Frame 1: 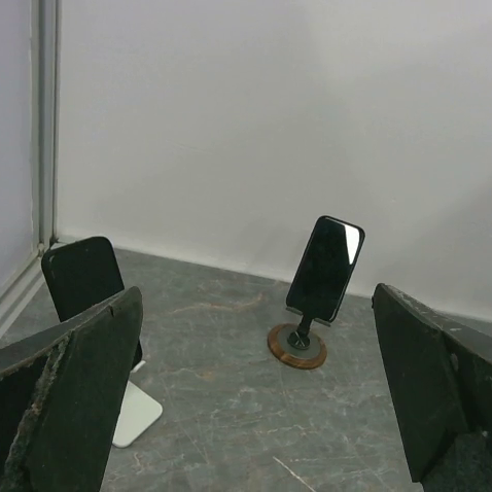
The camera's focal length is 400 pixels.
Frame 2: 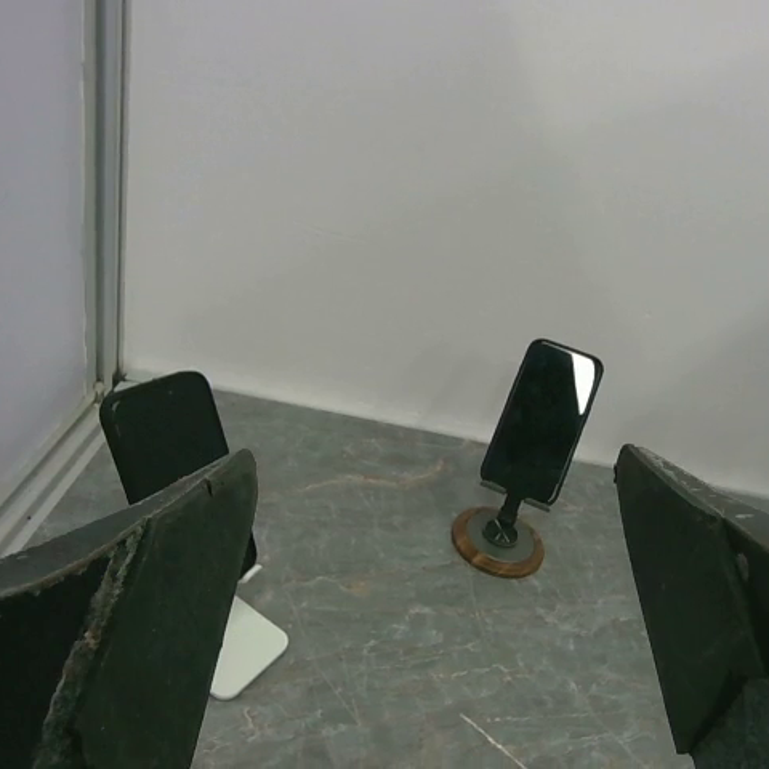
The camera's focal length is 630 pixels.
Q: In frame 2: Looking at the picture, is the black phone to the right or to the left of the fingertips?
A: right
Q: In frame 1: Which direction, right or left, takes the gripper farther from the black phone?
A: left
